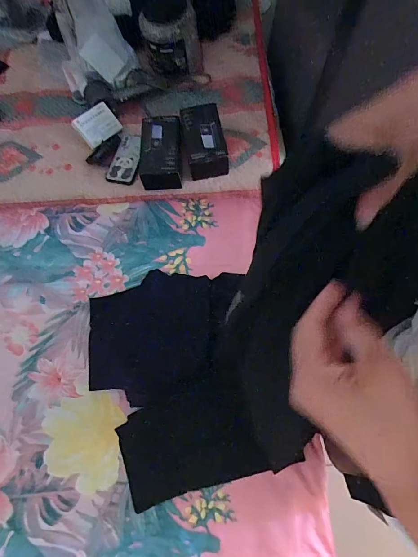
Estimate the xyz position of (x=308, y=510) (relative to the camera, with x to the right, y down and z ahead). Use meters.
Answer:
(0.186, 0.435, 0.636)

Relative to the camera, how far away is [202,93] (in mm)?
1046

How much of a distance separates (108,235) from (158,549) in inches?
25.61

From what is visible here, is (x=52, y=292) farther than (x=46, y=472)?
Yes

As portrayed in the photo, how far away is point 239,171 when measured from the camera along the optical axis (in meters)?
0.907

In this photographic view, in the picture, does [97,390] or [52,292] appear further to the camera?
[52,292]

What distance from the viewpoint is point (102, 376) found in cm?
71.0

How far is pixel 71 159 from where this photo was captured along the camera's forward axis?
92.5 centimetres

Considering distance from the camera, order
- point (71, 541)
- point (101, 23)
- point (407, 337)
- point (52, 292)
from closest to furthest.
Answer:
1. point (407, 337)
2. point (71, 541)
3. point (52, 292)
4. point (101, 23)

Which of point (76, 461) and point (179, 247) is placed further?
point (179, 247)

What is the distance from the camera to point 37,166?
0.917m

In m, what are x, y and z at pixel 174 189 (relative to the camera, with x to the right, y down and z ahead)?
(-0.091, -0.236, 0.900)

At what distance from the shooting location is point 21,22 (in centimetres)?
99.5

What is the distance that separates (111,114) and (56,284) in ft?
1.669

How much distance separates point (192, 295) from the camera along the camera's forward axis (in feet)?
2.529

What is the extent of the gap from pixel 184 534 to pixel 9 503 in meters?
0.336

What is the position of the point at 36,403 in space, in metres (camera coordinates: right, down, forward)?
(-0.359, 0.260, 0.707)

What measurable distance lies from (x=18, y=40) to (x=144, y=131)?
563 millimetres

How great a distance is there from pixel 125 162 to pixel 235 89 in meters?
0.407

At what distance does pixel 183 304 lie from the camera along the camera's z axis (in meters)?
0.769

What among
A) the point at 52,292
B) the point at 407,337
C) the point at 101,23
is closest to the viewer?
the point at 407,337

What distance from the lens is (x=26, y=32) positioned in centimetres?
101.3

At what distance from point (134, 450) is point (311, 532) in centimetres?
36.3
